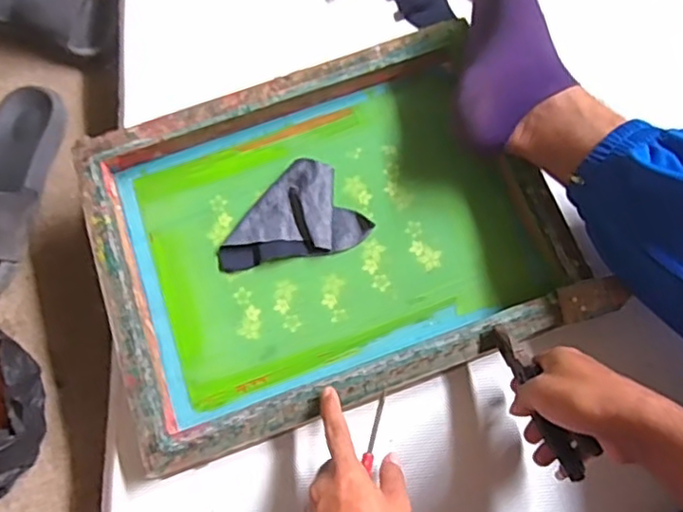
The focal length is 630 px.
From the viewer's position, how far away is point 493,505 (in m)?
0.581

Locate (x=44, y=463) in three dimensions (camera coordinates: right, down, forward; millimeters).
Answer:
(-323, 225, 699)

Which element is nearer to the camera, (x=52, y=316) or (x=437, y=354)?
(x=437, y=354)

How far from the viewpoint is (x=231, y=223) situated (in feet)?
2.270

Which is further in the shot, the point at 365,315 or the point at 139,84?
the point at 139,84

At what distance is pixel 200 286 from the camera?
67.2 centimetres

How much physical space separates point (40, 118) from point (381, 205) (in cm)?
45.9

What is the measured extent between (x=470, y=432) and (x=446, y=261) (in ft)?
0.569

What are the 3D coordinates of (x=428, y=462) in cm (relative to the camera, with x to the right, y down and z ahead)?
(8.3, 19.6, 59.7)

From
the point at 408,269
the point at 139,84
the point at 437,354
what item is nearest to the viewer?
the point at 437,354

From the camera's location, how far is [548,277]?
61.2 centimetres

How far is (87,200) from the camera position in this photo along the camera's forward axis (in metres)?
0.672

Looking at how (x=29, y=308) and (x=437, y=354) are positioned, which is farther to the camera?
(x=29, y=308)

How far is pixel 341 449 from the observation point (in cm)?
53.8

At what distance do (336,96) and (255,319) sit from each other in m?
0.265

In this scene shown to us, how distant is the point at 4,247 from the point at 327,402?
17.53 inches

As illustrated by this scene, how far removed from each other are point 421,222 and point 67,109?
0.491 m

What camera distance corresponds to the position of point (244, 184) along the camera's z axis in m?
0.700

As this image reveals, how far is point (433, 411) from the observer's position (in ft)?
2.009

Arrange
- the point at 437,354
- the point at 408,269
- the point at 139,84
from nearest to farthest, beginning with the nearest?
the point at 437,354 < the point at 408,269 < the point at 139,84

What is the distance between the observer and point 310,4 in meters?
0.765

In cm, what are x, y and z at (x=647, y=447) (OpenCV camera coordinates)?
(21.0, 13.1, 42.4)

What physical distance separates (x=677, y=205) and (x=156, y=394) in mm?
493
